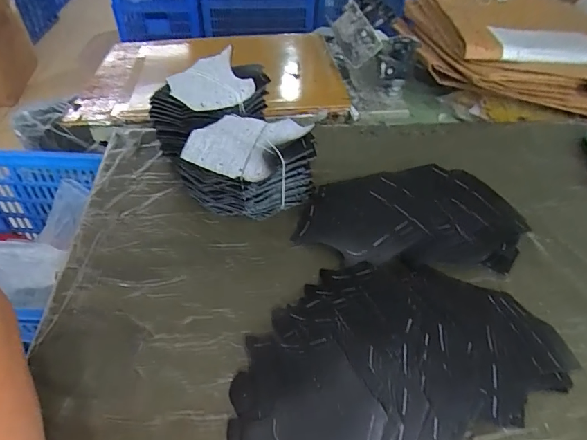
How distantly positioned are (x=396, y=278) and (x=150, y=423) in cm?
25.2

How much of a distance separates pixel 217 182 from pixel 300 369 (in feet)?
0.714

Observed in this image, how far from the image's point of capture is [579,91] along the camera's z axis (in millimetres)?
714

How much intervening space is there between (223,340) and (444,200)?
282 mm

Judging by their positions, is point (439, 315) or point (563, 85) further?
point (563, 85)

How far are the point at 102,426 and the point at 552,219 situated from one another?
54.4 centimetres

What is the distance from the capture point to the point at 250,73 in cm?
53.4

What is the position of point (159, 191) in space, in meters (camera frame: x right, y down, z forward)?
(-0.169, -0.036, 0.513)

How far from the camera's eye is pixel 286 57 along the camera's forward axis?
0.950m

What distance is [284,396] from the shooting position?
32.7 cm

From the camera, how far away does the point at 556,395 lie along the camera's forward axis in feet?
1.171

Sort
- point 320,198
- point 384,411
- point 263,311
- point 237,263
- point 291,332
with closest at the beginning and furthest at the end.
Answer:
point 384,411 → point 291,332 → point 263,311 → point 237,263 → point 320,198

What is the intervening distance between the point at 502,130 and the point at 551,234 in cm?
18.6

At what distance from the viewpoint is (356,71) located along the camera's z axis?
75.6 cm

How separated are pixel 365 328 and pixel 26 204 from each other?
3.096ft

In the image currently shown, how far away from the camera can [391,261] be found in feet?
1.409

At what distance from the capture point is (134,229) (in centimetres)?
46.9

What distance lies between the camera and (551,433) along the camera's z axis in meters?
0.336

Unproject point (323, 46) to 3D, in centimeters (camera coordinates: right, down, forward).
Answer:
(6.5, -37.4, 87.3)

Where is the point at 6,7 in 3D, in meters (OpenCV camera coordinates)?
(-1.503, -1.115, 2.131)

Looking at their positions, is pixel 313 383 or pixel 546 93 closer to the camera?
pixel 313 383

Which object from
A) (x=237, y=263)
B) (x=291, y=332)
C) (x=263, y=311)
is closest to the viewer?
(x=291, y=332)
